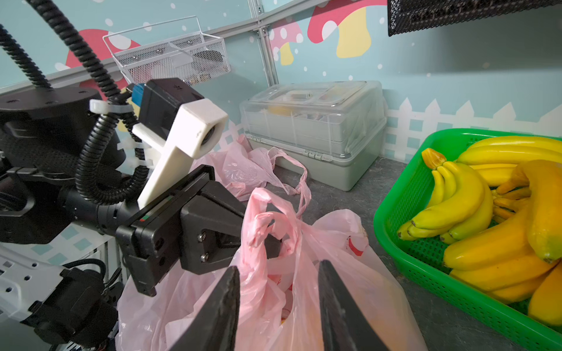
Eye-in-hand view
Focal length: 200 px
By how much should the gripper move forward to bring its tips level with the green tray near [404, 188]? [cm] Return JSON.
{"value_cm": 26.0}
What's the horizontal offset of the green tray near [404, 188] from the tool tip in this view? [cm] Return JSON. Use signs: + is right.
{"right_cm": 24.1}
